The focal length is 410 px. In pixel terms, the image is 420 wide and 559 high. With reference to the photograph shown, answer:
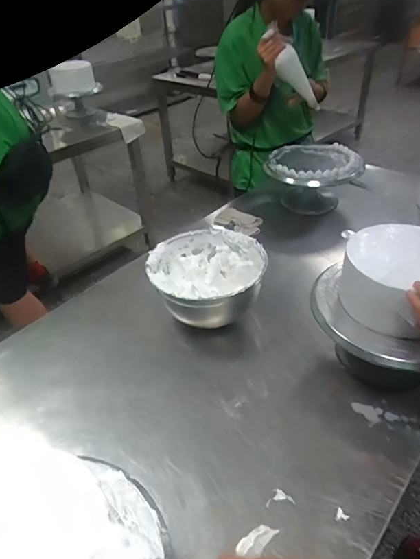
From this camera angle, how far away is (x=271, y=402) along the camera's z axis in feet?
2.437

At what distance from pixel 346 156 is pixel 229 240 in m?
0.456

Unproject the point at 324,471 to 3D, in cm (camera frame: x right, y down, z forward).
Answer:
(17.7, 29.8, 64.3)

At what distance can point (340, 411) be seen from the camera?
28.77 inches

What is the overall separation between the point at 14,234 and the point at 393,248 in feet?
3.982

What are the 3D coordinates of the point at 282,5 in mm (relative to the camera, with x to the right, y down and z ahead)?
(190, -720, 1084)

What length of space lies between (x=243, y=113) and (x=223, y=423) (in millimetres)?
982

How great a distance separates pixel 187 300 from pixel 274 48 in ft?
2.409

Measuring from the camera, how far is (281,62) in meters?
1.088

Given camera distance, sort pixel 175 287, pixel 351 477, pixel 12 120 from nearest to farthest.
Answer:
pixel 351 477 → pixel 175 287 → pixel 12 120

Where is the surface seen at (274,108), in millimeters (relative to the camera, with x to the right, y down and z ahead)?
(198, -521, 1262)

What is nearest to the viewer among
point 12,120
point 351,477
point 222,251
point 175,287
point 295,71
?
point 351,477

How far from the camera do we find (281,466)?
65.2 cm

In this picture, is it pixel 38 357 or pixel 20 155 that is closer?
pixel 38 357

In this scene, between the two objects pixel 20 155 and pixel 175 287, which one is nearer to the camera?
pixel 175 287

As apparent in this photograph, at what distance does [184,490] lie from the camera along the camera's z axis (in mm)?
631

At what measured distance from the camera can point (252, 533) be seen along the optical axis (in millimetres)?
578

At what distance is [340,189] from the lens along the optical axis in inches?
53.47

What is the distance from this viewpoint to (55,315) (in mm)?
998

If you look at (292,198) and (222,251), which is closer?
(222,251)

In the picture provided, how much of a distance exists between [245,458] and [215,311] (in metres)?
0.275

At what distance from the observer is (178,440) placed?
0.699 m

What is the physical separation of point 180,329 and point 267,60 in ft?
2.427
